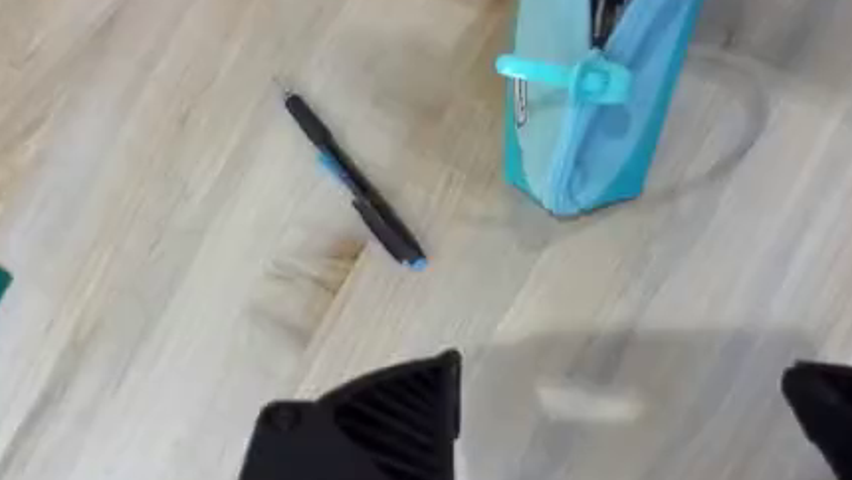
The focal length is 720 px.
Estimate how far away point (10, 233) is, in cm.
46.8
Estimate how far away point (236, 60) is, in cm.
44.9
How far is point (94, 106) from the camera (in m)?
0.465
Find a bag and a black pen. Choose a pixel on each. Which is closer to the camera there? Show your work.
Bag: at (609, 4), depth ≈ 32.3 cm
Black pen: at (371, 205), depth ≈ 41.6 cm
Depths: 32.3 < 41.6
Closer: bag
